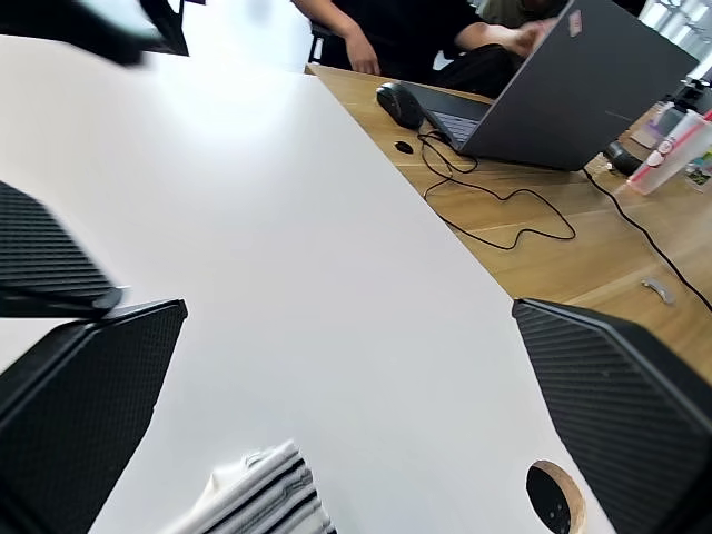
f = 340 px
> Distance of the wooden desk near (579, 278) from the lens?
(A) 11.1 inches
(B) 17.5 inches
B
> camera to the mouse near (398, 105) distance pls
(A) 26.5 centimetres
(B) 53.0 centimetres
B
